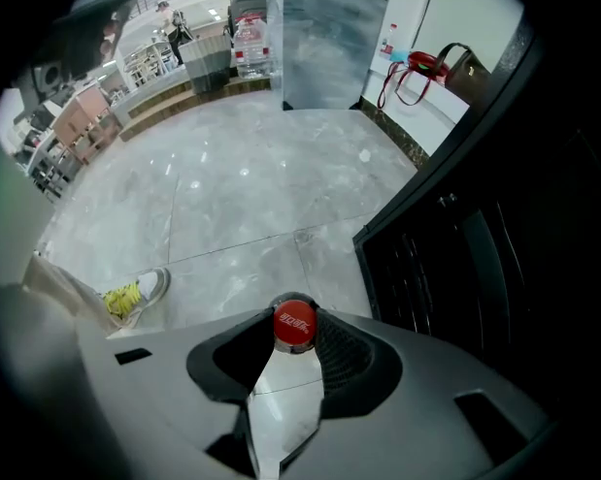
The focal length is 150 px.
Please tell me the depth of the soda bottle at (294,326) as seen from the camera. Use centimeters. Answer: ~9.4 centimeters.
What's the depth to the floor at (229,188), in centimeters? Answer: ~46.7 centimeters.
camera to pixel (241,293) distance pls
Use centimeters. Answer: ~34.9 centimeters.
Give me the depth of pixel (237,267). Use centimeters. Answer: ~37.4 centimeters.
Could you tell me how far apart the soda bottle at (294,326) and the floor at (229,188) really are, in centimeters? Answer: ~50.6 centimeters.
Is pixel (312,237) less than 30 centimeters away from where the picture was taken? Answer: Nope.
